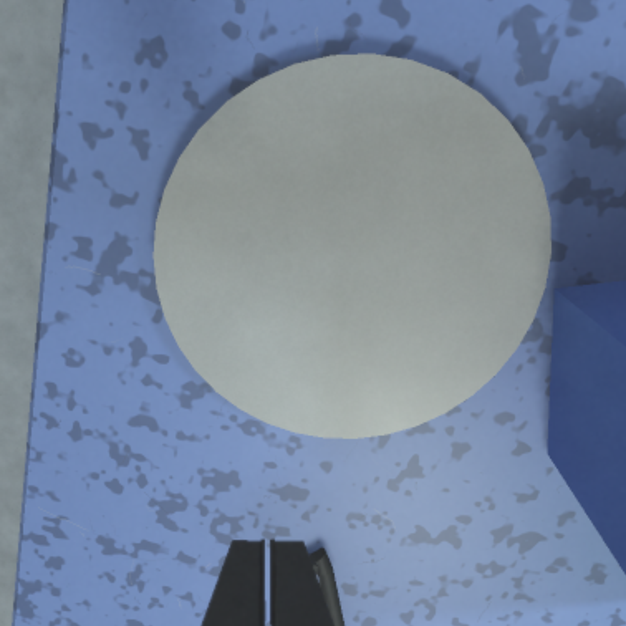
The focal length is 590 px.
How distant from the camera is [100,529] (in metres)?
0.19

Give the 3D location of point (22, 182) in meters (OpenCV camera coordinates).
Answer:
(-0.545, -0.244, 1.082)

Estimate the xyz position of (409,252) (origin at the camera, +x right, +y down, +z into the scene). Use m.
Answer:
(0.025, -0.015, 0.157)

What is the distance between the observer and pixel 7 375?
121.8cm

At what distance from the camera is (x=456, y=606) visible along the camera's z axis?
203mm

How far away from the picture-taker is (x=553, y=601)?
7.95 inches

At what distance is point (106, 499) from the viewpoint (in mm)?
189

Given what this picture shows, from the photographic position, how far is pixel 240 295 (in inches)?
6.33

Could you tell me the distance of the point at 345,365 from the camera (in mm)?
168

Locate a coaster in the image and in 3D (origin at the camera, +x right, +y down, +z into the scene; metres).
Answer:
(351, 245), at (0.010, -0.017, 0.156)

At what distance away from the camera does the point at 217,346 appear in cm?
16.6

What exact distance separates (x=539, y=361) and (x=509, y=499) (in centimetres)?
4.7
